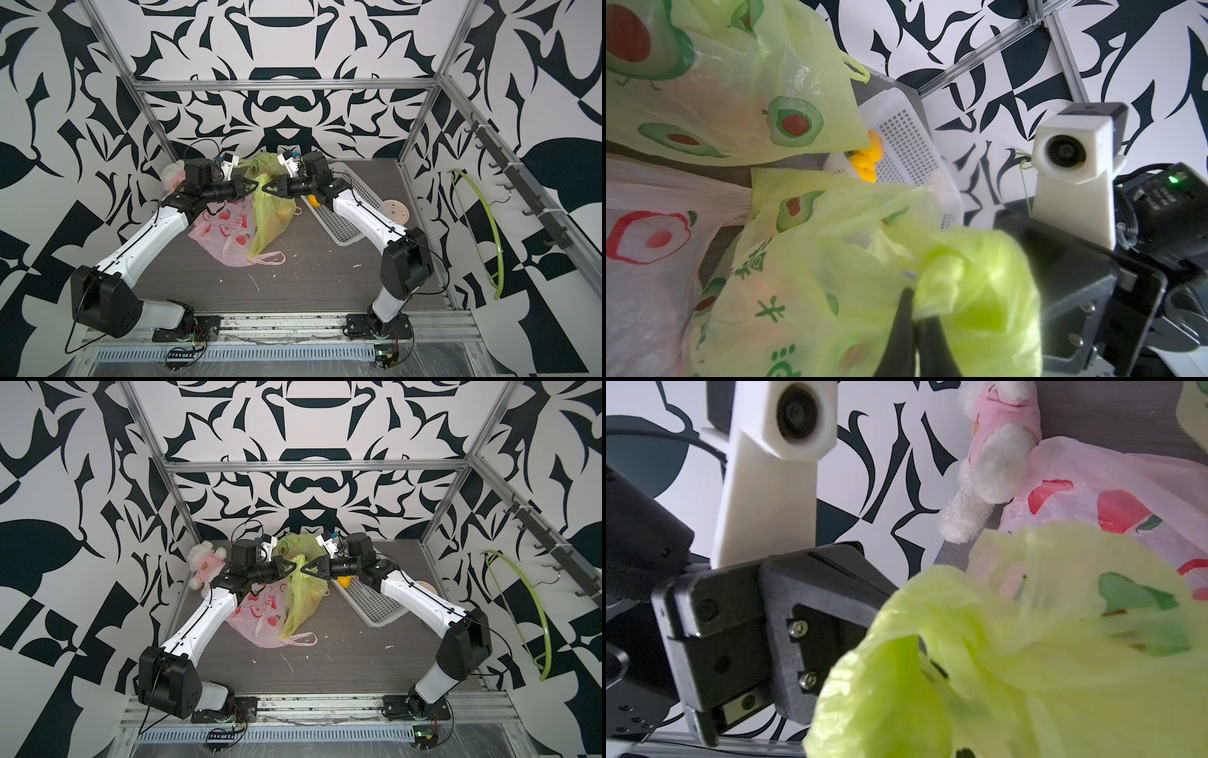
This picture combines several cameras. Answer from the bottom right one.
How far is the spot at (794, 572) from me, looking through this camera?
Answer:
12.5 cm, roughly.
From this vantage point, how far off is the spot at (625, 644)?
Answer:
About 19.0 cm.
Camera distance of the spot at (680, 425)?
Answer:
It's about 50.6 cm away.
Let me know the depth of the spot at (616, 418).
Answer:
It's roughly 48.0 cm from the lens.
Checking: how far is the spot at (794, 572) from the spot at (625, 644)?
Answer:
roughly 13.7 cm
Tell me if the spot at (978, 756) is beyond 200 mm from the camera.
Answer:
no
